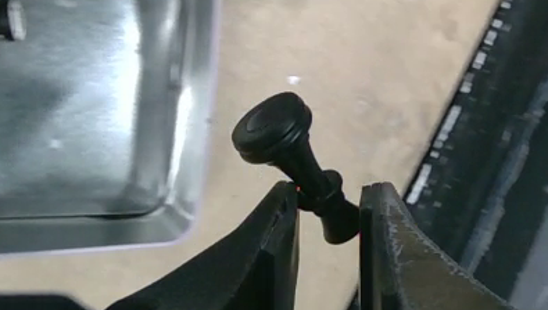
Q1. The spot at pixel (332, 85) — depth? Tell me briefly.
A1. The spot at pixel (332, 85) has a depth from the camera of 31.8 centimetres.

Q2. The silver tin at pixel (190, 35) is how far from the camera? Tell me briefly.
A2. The z-distance from the camera to the silver tin at pixel (190, 35) is 26.5 centimetres.

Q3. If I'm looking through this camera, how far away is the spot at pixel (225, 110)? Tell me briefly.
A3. The camera sees the spot at pixel (225, 110) at a depth of 29.6 centimetres.

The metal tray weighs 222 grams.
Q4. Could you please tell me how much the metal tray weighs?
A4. 222 grams

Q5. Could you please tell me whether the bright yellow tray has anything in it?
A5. The tray is silver, not yellow.

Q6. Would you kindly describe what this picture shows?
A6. A black object with a rounded, knob-like end is at the tips of a dark gripper above a tan surface, with a shiny metal tray to the left and a dark, strip-like item to the right.

